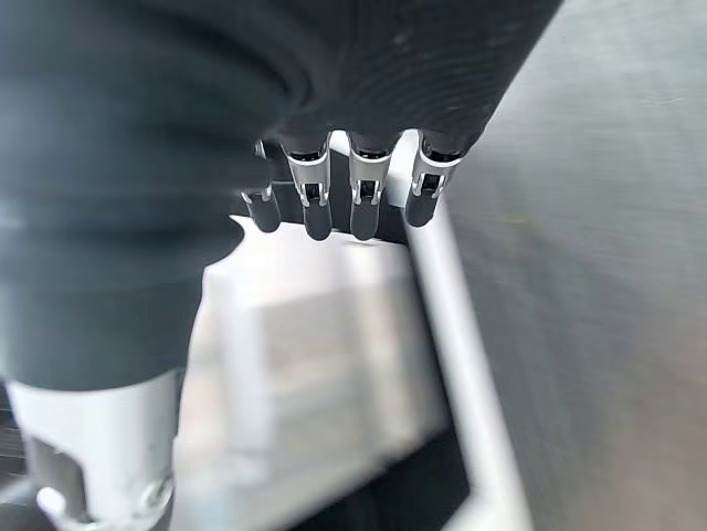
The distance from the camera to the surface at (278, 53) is 5 centimeters.
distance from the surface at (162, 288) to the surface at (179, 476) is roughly 19 centimeters
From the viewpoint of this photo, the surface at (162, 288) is 6 centimeters away.
